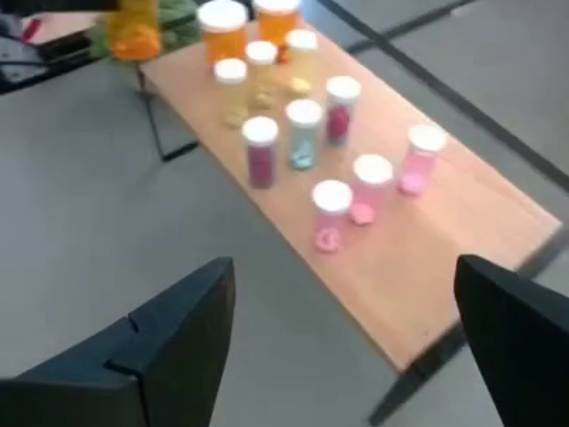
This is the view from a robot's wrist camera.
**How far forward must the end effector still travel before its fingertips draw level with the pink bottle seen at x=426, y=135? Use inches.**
10.5 in.

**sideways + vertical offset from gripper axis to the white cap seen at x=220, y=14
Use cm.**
To center the white cap seen at x=220, y=14 on the tool axis, the gripper moves 9.7 cm to the left and 6.9 cm up.

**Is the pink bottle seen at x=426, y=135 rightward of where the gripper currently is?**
Yes

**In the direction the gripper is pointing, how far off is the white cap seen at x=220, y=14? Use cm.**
37.1 cm.

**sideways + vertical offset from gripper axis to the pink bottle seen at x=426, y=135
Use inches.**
Move 3.1 in to the right and 0.9 in down.

